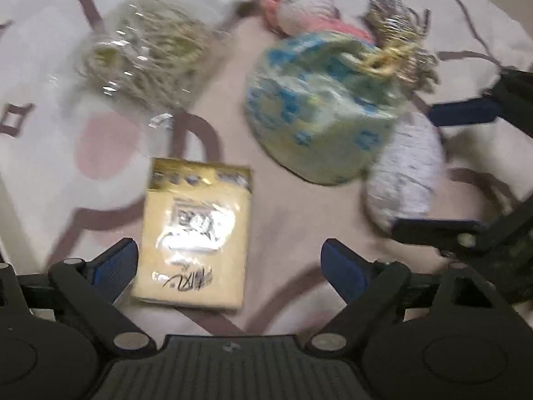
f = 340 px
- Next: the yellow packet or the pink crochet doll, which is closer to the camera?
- The yellow packet
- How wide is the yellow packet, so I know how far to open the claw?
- ~5.0 centimetres
